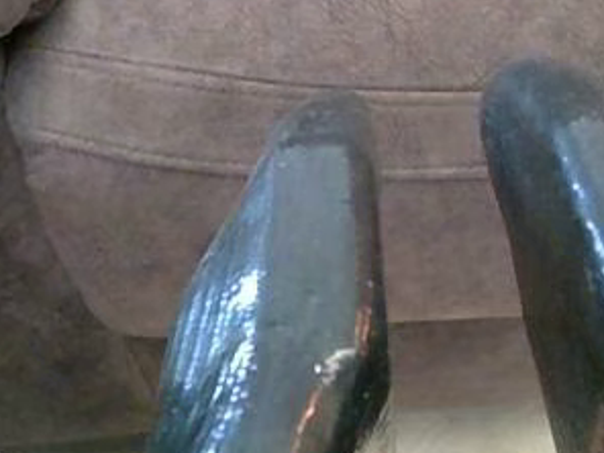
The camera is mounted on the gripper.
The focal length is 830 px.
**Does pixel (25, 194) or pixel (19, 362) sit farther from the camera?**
pixel (19, 362)

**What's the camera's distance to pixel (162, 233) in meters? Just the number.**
0.391

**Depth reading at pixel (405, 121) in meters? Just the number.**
0.352

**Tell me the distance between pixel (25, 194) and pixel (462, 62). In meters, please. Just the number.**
0.214

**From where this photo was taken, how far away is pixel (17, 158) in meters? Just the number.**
0.382

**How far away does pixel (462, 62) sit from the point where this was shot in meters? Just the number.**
0.343

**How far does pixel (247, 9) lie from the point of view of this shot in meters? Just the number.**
0.354

